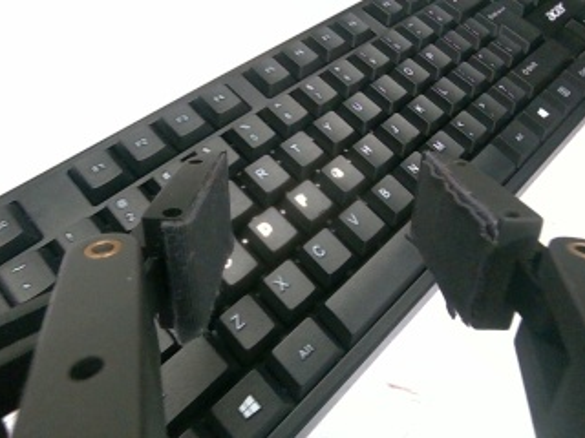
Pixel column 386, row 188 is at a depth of 158 mm.
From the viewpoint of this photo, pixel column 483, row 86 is 197 mm away.
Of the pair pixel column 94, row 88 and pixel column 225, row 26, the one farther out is pixel column 225, row 26.
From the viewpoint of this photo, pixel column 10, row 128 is 175 mm away.
